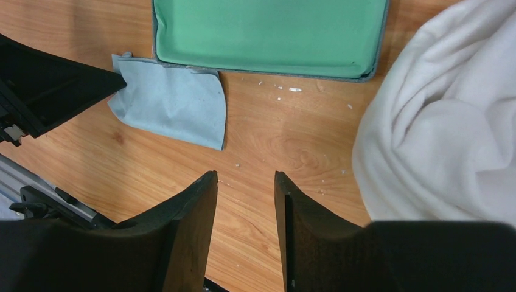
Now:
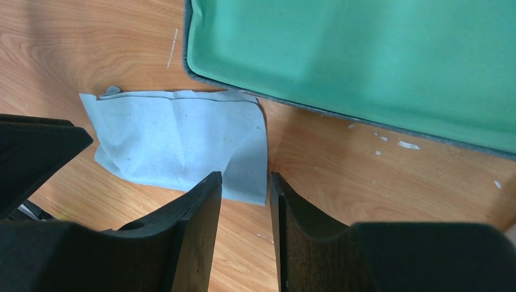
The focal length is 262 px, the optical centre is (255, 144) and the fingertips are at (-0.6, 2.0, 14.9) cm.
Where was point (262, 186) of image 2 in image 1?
[220, 135]
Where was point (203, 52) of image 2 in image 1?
[167, 47]
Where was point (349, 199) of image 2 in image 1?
[269, 137]
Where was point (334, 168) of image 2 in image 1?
[256, 115]
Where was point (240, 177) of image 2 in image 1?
[207, 128]
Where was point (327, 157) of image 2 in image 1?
[251, 108]
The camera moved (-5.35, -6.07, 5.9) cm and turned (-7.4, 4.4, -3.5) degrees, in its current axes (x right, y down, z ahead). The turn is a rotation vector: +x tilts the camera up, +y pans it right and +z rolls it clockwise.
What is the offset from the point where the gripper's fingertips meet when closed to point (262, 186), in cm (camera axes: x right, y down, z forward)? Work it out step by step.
Same point in image 1: (220, 135)
Lens distortion: small
With the camera's turn undone = (220, 135) rotated by (7.4, -4.4, 3.5) degrees = (200, 98)
Disparity in y = 98 - 186 = -88 px
Pixels from centre = 98 - 144 = -46 px
Depth = (focal length * move down - pixels from centre * move ahead) / disparity = (262 * (-6.07) - (-46) * 5.9) / (-88) = (-1590.34 - (-271.4)) / (-88) = -1318.94 / (-88) = 15.0 cm
Right of the camera = (x - centre x) * depth / focal length = (262 - 255) * 15.0 / 262 = 0.4 cm
Down from the camera = (y - centre y) * depth / focal length = (186 - 144) * 15.0 / 262 = 2.4 cm
Offset = (right, down, depth) - fingertips = (0.4, 2.4, 15.0) - (-0.6, 2.0, 14.9) = (1.0, 0.4, 0.1) cm
Is that point where the fingertips would close? yes
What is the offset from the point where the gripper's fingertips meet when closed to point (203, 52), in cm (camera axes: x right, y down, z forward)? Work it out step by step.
Same point in image 1: (167, 47)
Lens distortion: small
With the camera's turn undone = (167, 47) rotated by (7.4, -4.4, 3.5) degrees = (145, -4)
Disparity in x = 145 - 203 = -58 px
Pixels from centre = 145 - 255 = -110 px
Depth = (focal length * move right - pixels from centre * move ahead) / disparity = (262 * (-5.35) - (-110) * 5.9) / (-58) = (-1401.7 - (-649)) / (-58) = -752.7 / (-58) = 13.0 cm
Right of the camera = (x - centre x) * depth / focal length = (203 - 255) * 13.0 / 262 = -2.6 cm
Down from the camera = (y - centre y) * depth / focal length = (52 - 144) * 13.0 / 262 = -4.6 cm
Offset = (right, down, depth) - fingertips = (-2.6, -4.6, 13.0) - (-0.6, 2.0, 14.9) = (-2.0, -6.6, -1.9) cm
Is that point where the fingertips would close? no
